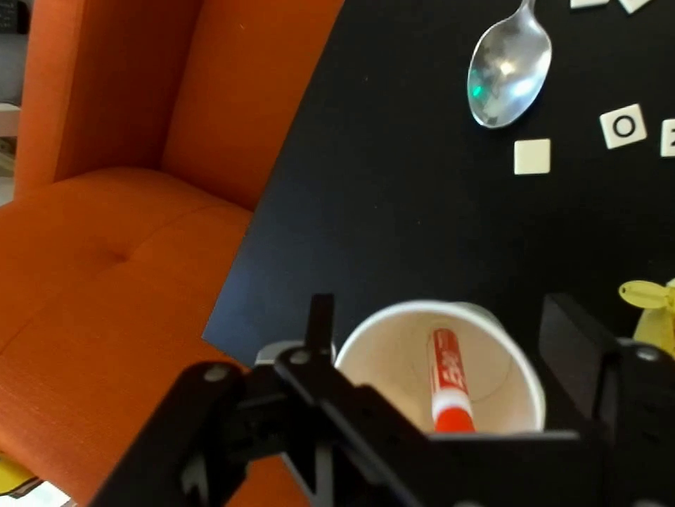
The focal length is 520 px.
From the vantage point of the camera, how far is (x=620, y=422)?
9.0 centimetres

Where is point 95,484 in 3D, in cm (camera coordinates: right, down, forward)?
(-21.6, 20.6, 46.4)

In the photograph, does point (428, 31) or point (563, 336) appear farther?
point (428, 31)

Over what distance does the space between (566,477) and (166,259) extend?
0.611 m

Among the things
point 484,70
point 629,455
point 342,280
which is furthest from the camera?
point 342,280

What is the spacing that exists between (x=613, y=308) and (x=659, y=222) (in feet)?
0.171

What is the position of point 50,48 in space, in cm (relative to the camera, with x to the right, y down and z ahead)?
(-38.1, -27.3, 69.7)

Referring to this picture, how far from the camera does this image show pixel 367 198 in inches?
12.84

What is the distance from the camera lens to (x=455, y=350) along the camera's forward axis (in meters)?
0.210

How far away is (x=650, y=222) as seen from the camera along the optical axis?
0.900 ft

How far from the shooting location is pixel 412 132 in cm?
31.3

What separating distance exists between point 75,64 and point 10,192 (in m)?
0.386

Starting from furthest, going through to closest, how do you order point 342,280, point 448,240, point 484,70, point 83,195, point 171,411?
point 83,195, point 342,280, point 448,240, point 484,70, point 171,411

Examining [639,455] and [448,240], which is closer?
[639,455]

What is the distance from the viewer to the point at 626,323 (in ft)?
0.929

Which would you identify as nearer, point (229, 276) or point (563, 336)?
point (563, 336)

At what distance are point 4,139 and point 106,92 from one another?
409 mm

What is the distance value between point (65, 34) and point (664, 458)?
79.5 centimetres

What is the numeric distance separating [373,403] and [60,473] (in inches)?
19.44

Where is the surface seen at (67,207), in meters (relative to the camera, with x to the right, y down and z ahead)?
(-0.354, -0.060, 0.686)

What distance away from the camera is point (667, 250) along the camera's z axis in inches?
10.74

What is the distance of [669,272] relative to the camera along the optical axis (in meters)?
0.274

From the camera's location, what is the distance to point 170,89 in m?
0.846
